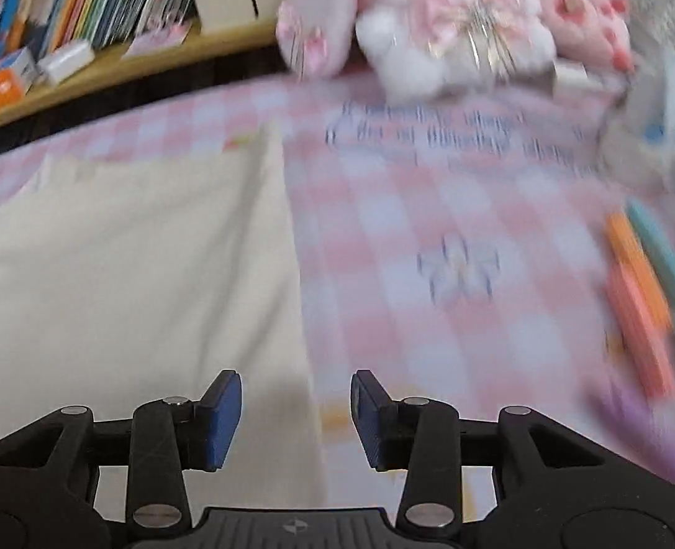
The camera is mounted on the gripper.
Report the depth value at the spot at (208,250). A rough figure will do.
27 cm
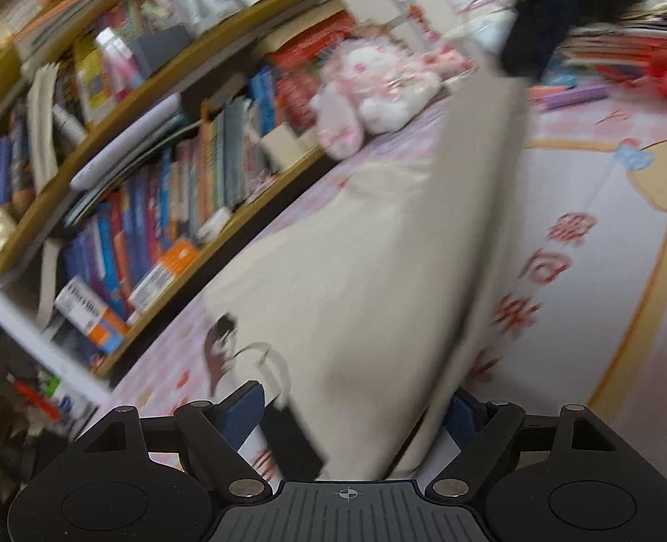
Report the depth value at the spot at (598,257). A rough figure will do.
14 cm
